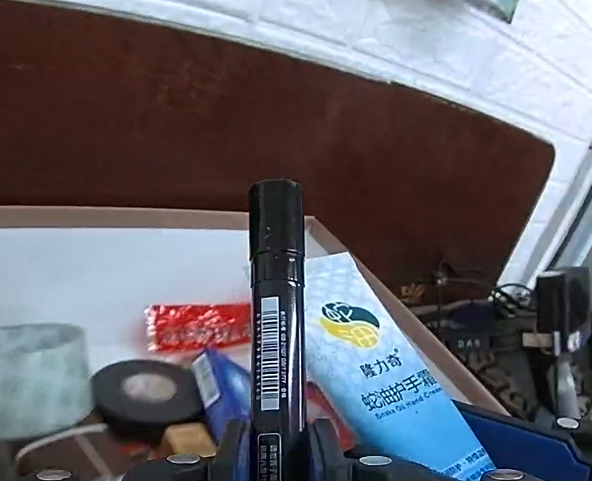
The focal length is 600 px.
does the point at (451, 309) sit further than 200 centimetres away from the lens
No.
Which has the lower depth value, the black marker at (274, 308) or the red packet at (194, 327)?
The black marker.
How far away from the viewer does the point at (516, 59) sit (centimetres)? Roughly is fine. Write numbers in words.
Sixty-two centimetres.
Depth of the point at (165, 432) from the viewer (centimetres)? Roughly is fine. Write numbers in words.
Thirty-two centimetres.
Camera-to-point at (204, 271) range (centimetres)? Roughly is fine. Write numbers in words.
Forty-four centimetres.
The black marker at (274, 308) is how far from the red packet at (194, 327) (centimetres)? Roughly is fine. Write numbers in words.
Thirty-three centimetres.
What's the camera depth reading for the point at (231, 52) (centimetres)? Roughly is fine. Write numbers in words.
Thirty-seven centimetres.
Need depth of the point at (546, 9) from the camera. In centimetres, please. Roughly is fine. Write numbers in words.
Sixty-one centimetres.
